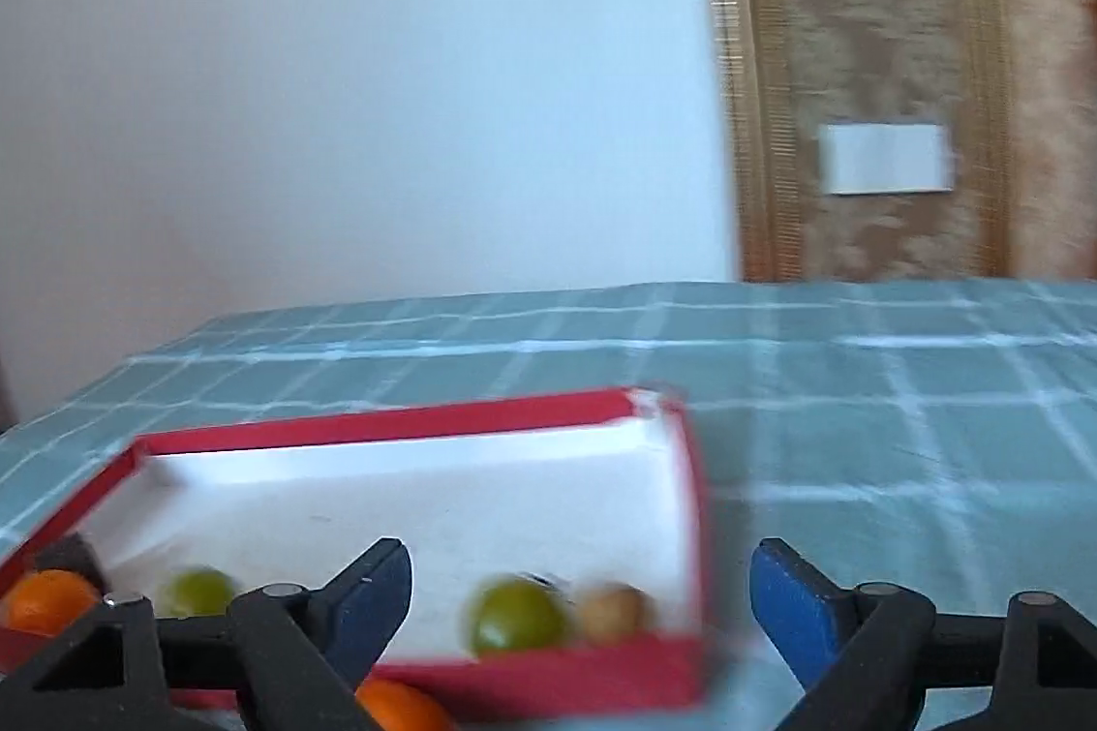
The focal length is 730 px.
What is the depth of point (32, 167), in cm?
84.1
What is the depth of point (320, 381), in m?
0.539
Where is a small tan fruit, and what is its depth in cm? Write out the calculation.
Location: (612, 610)
Edge pixels: (577, 614), (651, 614)
Size in the image = 651 − 577 = 74 px
Actual size ≈ 2.4 cm
Distance = focal length × actual size ÷ size in the image = 730 × 2.4 ÷ 74 = 23.7 cm
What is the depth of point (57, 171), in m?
0.850
